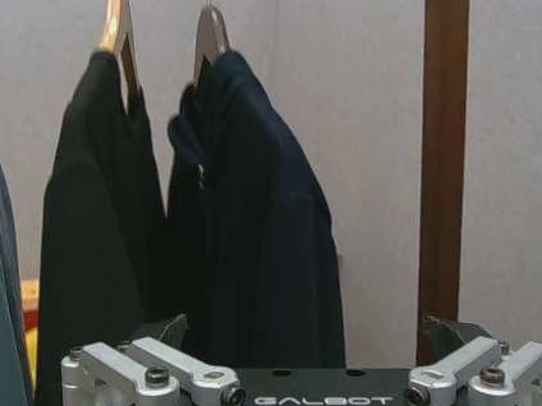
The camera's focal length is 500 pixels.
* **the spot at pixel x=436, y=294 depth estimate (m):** 0.6
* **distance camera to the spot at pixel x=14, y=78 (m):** 1.9
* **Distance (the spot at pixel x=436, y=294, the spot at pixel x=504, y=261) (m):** 0.9
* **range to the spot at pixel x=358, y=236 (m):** 1.9
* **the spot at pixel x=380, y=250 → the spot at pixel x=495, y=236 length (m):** 0.5
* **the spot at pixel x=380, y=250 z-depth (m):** 1.8
